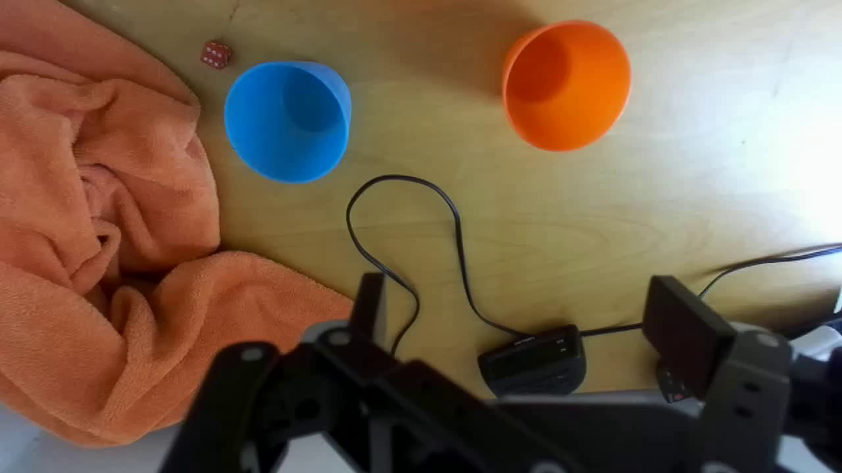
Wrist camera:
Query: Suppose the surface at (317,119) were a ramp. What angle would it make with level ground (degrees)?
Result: 2 degrees.
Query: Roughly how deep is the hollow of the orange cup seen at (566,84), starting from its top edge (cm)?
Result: 8.1 cm.
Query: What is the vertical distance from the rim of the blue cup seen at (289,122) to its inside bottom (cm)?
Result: 8.2 cm.
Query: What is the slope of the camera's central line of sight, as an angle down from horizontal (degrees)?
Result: 63 degrees.
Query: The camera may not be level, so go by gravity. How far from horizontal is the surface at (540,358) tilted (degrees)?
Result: 48 degrees.
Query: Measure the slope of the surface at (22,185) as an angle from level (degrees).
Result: 46 degrees.
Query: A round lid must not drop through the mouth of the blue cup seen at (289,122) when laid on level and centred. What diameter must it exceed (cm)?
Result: 7.1 cm.
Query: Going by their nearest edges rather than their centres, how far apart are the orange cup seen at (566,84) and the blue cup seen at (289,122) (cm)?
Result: 10.8 cm.
